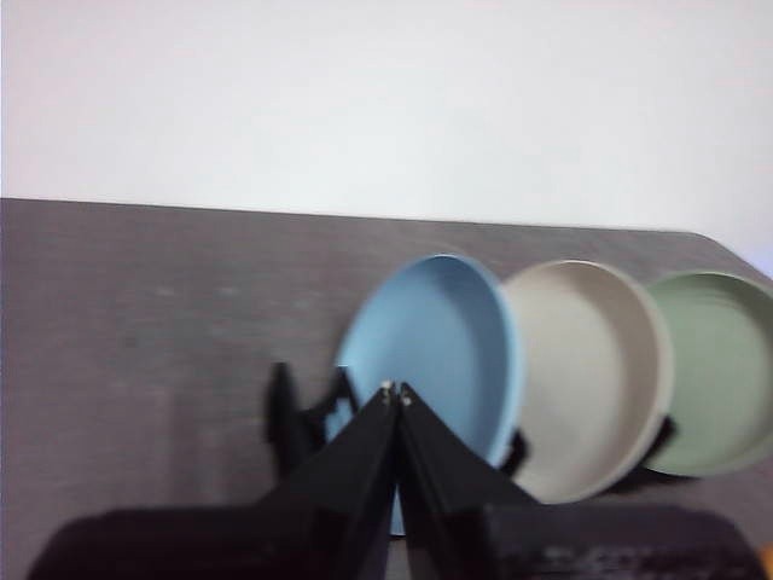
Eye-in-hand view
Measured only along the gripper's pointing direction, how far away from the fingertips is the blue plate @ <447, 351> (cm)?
Approximately 26.3 cm.
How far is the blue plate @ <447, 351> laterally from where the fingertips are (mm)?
For the blue plate @ <447, 351>: 40 mm to the right.
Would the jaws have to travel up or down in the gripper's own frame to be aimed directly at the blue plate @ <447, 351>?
In gripper coordinates, pointing straight at the blue plate @ <447, 351> requires the gripper to move down.
